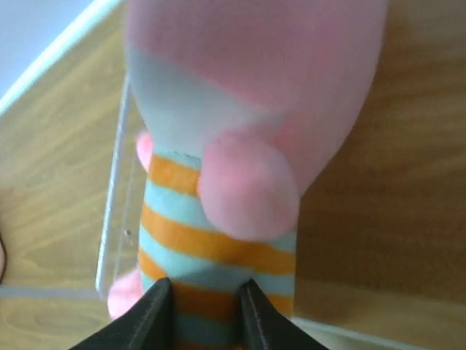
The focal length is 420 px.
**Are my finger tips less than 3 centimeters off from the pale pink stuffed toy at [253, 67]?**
No

